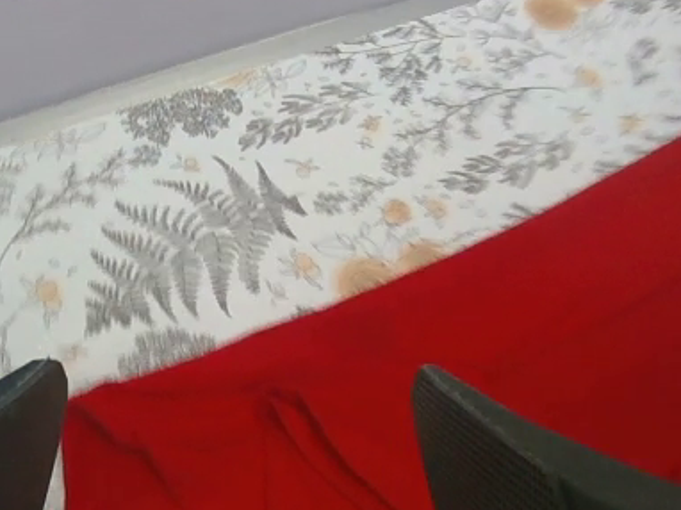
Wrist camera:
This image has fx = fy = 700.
Determine whether the surface at (93, 97) or the surface at (291, 405) is closer to the camera. -> The surface at (291, 405).
Is the surface at (352, 428) set back farther from the camera than the surface at (380, 36)? -> No.
The surface at (248, 245): more than 20 cm from the lens or not? -> Yes.
I need to know which of the surface at (500, 4) and the surface at (412, 218) is farther from the camera. -> The surface at (500, 4).
